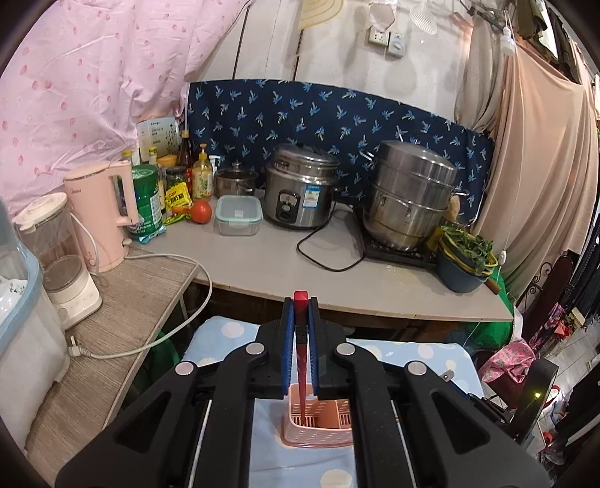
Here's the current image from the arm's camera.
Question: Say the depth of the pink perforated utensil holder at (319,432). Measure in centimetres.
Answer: Approximately 20.5cm.

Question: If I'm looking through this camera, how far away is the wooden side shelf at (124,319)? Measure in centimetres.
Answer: 32.8cm from the camera.

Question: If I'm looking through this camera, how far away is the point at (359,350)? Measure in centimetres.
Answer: Its depth is about 7.5cm.

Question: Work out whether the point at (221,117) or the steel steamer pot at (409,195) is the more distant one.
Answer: The point at (221,117) is deeper.

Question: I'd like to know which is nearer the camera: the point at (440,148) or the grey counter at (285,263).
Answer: The grey counter at (285,263) is the nearer one.

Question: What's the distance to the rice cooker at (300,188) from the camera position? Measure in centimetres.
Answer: Somewhere near 69.8cm.

